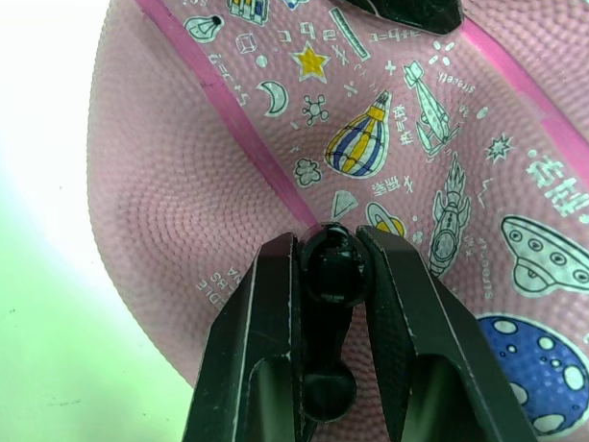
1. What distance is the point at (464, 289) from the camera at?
8.9cm
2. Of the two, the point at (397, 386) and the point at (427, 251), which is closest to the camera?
the point at (397, 386)
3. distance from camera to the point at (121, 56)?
8.5cm
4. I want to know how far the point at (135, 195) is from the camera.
9.0cm
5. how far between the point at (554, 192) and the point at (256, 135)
6.7cm
